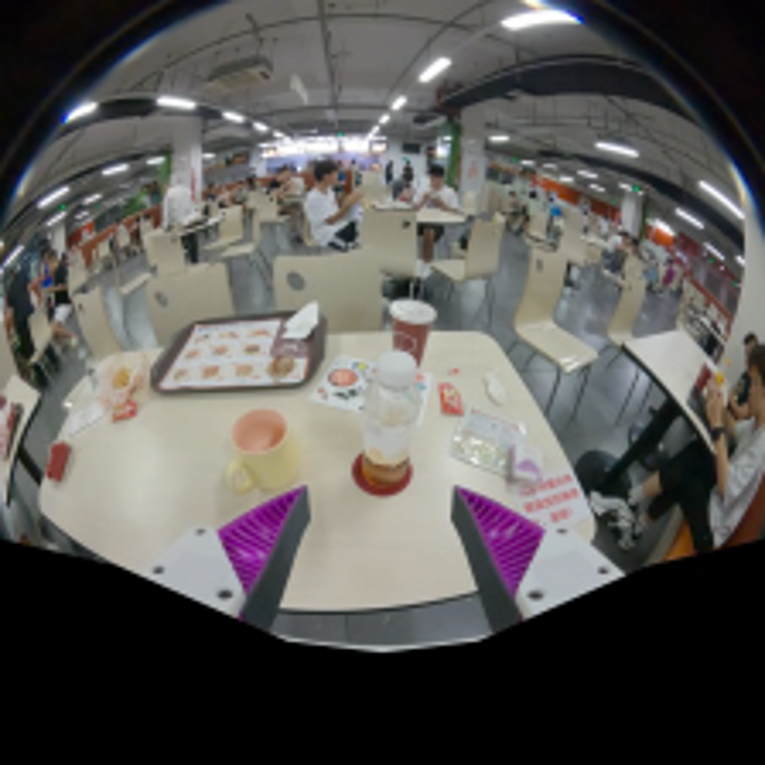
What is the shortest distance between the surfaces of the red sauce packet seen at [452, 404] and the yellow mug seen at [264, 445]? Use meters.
0.272 m

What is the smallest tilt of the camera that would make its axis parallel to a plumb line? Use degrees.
49 degrees

